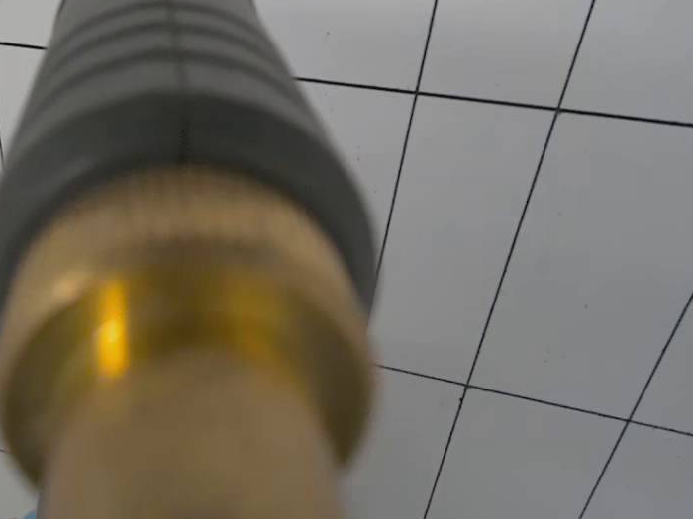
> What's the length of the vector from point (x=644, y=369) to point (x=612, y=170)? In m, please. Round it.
0.11 meters.
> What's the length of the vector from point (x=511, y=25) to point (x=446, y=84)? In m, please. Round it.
0.03 meters.
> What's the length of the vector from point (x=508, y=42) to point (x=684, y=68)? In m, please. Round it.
0.07 meters.
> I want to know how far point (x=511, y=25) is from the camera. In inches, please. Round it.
12 inches.
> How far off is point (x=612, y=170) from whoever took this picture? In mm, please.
339 millimeters.
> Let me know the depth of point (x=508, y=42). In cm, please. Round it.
30 centimeters.
